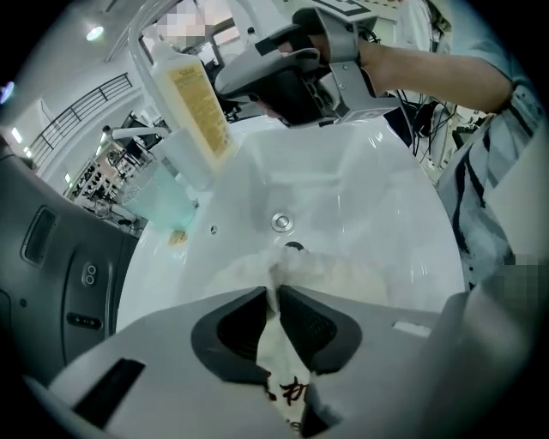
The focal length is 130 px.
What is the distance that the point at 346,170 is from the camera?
327mm

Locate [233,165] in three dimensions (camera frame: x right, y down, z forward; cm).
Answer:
(-9.4, -12.9, 28.0)

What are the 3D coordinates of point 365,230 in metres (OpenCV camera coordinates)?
(0.222, 0.022, 0.279)

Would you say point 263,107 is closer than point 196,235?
Yes

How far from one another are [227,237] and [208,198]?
0.277 feet

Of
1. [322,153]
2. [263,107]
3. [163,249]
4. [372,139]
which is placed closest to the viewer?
[263,107]

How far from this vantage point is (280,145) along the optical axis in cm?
33.1

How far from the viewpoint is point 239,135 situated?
1.040ft

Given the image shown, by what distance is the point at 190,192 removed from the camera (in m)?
0.229

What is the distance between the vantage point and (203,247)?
0.199 meters

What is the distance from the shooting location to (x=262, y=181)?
0.393m

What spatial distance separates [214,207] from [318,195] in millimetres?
273

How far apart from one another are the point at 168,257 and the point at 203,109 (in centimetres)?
25.9

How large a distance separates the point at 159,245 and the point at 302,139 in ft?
1.302

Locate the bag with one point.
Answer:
[343,279]

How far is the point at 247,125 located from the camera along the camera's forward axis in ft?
1.083

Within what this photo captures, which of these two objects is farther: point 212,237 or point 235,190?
point 235,190

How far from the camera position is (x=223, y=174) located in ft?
0.834
